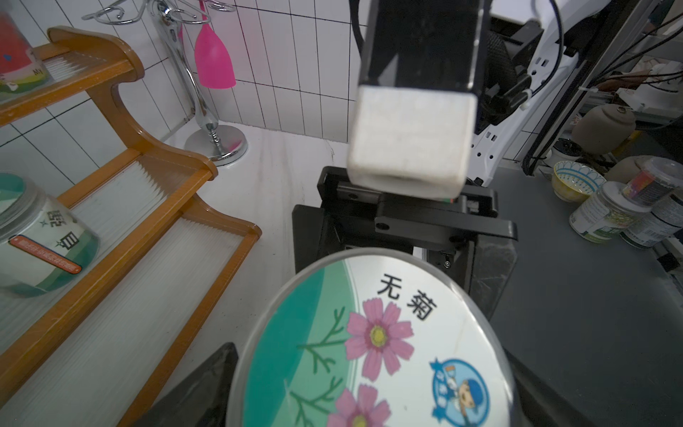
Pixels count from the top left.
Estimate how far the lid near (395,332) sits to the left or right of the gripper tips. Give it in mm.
Right: 12 mm
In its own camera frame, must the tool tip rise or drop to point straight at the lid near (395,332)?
Up
